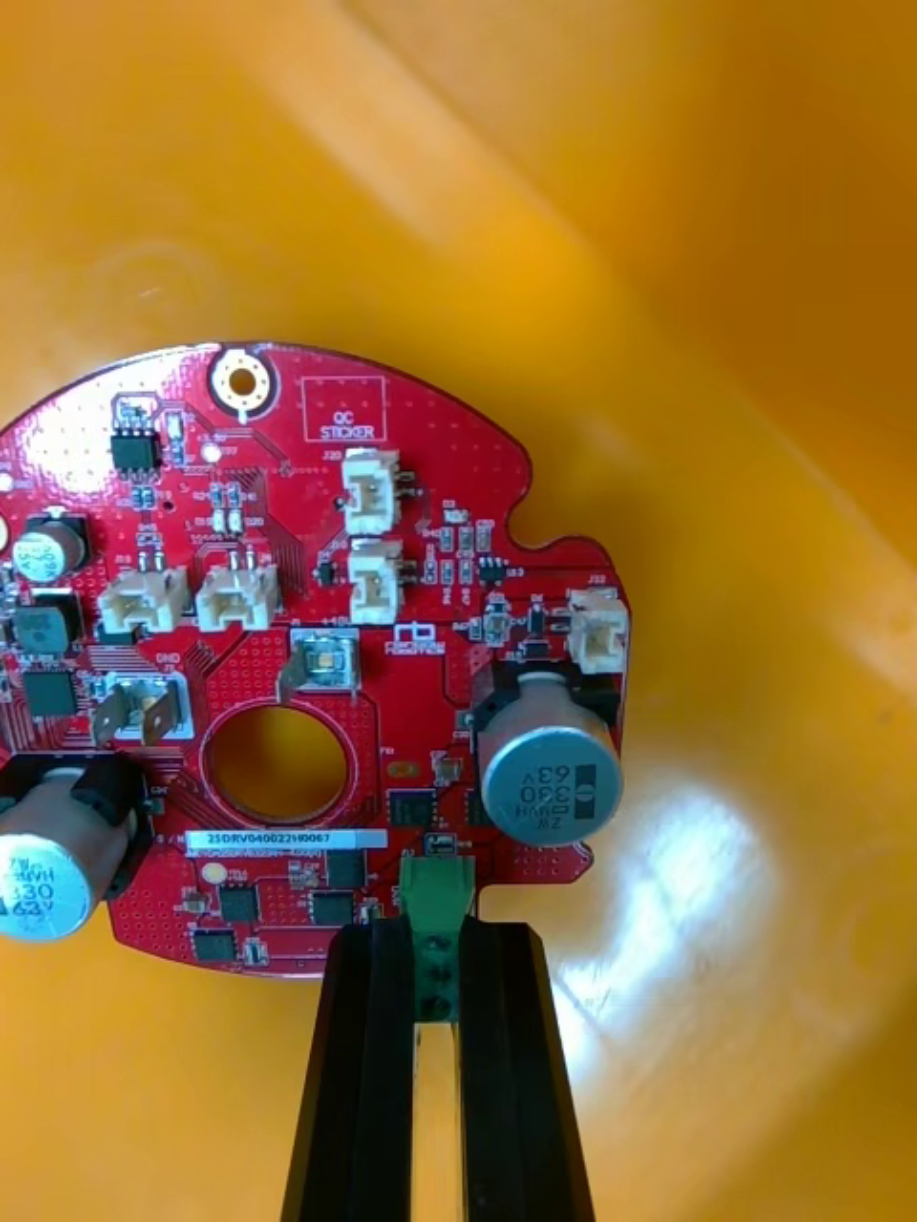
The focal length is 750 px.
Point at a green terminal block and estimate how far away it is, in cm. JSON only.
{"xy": [434, 902], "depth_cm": 9.8}
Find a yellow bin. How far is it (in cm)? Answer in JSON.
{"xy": [696, 291], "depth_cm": 10.1}
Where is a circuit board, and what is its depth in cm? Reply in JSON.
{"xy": [195, 541], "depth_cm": 9.0}
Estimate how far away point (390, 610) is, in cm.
8.8
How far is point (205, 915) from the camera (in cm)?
10.9
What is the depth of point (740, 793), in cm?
11.6
